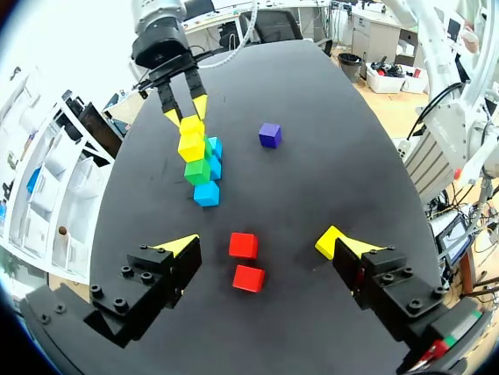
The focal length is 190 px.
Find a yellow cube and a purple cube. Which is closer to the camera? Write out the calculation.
Yellow cube: pixel (192, 144), depth: about 24.3 cm
Purple cube: pixel (270, 132), depth: about 31.3 cm
Depths: 24.3 < 31.3
Answer: yellow cube
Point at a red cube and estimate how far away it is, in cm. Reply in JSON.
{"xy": [249, 278], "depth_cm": 19.2}
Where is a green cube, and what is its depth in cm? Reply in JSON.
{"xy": [198, 170], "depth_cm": 25.2}
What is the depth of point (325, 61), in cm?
50.1
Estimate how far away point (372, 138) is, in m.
0.32
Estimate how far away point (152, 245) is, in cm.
25.7
